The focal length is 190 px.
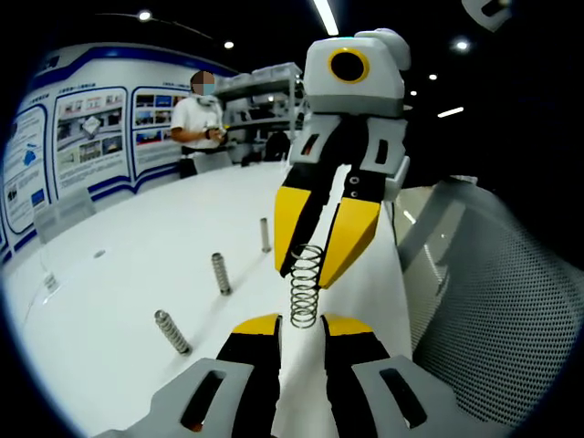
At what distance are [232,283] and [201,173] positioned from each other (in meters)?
1.346

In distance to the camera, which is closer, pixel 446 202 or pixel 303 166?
pixel 303 166

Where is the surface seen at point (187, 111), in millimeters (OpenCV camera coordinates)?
(-881, -905, 1180)

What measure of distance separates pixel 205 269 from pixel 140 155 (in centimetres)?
228.3

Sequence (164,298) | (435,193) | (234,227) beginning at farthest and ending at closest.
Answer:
(234,227), (435,193), (164,298)

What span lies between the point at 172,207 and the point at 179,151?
216.4cm

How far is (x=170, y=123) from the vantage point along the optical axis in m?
1.859

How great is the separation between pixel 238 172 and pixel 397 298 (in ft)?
3.890

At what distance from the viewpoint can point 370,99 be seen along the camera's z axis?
10.9cm

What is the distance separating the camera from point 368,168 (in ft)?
0.339

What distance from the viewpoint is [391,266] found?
10.96 inches

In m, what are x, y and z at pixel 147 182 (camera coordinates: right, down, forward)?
(-1.788, -0.507, 1.766)

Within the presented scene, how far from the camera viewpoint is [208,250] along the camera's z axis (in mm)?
326

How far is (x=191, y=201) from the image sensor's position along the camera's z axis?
620mm

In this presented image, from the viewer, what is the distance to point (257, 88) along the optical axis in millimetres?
2219

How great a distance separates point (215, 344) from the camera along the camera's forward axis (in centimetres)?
15.8

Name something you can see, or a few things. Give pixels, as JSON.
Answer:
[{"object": "spring", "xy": [306, 286]}]
